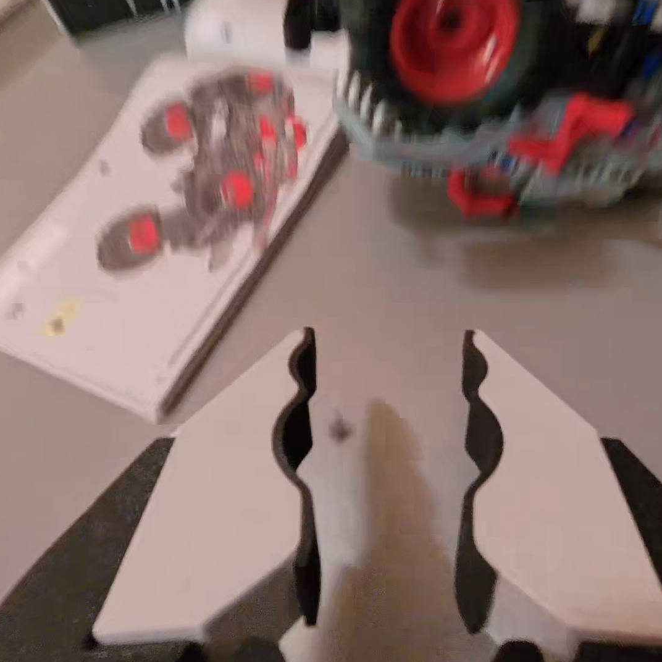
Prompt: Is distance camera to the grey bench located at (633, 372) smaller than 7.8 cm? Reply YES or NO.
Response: NO

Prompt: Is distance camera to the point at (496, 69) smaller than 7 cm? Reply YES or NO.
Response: NO

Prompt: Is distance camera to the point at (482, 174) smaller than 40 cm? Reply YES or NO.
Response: YES

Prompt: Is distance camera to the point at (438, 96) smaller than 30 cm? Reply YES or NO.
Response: YES

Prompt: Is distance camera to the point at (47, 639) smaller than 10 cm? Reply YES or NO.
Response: YES

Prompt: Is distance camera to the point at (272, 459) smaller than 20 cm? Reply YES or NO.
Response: YES

